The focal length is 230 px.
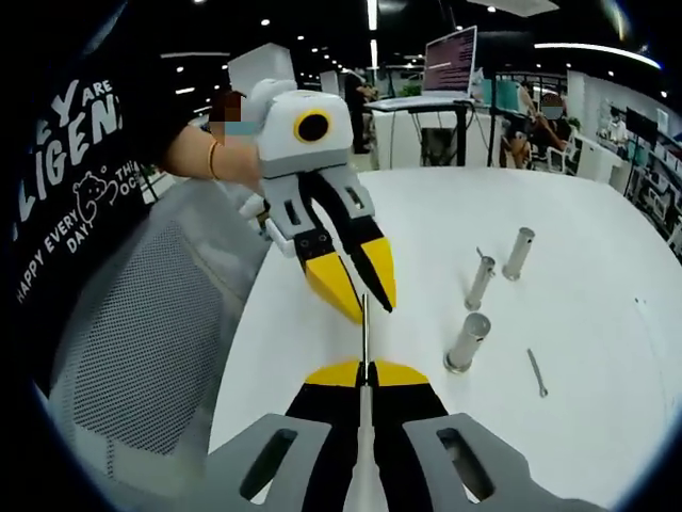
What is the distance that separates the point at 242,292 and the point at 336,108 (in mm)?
274

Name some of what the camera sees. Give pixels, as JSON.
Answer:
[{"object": "cotter pin", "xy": [362, 332]}]

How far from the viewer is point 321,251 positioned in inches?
5.46

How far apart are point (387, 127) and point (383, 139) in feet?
0.392

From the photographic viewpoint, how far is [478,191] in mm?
393

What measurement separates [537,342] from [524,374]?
4.0cm

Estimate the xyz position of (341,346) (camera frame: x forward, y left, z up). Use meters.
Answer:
(0.202, 0.014, -0.081)

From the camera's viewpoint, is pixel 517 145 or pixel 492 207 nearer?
pixel 492 207

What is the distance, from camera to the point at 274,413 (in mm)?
154

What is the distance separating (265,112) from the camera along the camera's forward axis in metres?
0.137

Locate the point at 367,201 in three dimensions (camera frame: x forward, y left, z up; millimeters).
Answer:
(170, -9, 45)

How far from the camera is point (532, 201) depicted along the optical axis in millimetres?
352

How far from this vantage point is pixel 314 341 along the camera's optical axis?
209 mm

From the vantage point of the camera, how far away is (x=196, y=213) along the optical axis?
248 mm

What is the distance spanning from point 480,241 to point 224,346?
0.377m

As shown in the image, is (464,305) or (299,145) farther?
(464,305)

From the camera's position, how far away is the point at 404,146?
1754 millimetres

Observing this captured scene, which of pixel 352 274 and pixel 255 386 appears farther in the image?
pixel 352 274
